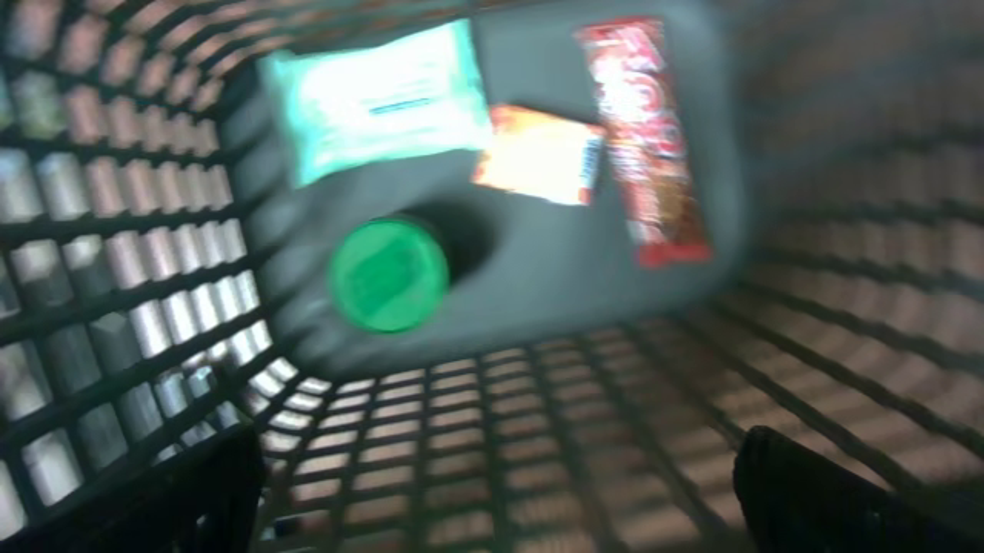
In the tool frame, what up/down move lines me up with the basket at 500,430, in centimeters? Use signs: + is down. 11.9
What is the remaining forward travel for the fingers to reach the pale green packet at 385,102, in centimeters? 27.7
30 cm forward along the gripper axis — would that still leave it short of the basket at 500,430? nope
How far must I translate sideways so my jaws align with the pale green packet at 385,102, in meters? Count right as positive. -0.073
